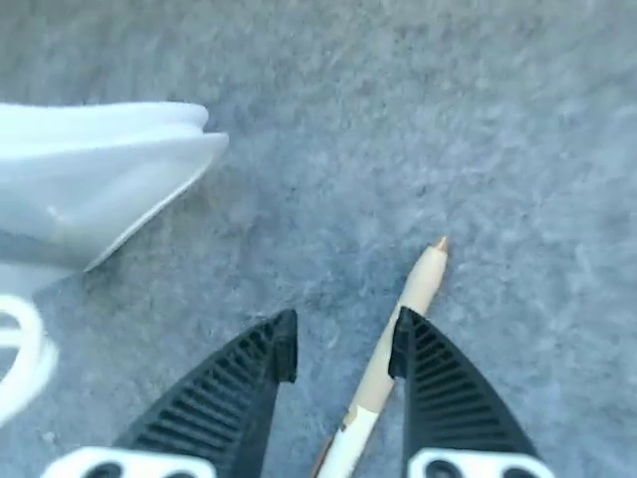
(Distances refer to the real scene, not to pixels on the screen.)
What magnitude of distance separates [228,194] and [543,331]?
14.3 cm

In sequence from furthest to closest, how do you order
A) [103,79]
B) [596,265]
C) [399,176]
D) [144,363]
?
[103,79] > [144,363] > [399,176] > [596,265]

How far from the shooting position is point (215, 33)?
0.230 meters

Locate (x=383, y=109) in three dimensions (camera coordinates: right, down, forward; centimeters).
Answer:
(2.2, -5.4, 18.6)

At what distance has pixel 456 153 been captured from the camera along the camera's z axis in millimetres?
171

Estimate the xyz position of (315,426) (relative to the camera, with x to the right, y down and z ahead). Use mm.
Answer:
(-6, 73, 177)

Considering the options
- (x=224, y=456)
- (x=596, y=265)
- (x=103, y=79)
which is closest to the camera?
(x=224, y=456)

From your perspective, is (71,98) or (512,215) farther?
(71,98)

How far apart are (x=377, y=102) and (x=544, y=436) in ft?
0.451

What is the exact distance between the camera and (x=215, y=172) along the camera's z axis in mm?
216

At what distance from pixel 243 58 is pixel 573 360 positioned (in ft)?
0.628

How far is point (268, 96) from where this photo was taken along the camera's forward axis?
0.692ft

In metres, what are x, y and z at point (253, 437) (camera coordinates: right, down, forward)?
(-0.015, 0.039, 0.089)

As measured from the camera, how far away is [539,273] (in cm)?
15.2

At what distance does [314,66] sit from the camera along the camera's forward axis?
0.203 m

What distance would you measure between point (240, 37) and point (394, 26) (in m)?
0.080

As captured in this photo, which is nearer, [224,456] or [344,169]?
[224,456]

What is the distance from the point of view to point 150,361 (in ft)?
0.704

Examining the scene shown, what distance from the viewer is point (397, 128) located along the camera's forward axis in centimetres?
18.2

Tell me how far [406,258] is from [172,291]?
0.115m

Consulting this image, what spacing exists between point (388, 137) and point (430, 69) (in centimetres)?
3.2

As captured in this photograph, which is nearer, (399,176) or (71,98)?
(399,176)

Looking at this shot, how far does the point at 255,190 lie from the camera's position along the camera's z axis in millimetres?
205
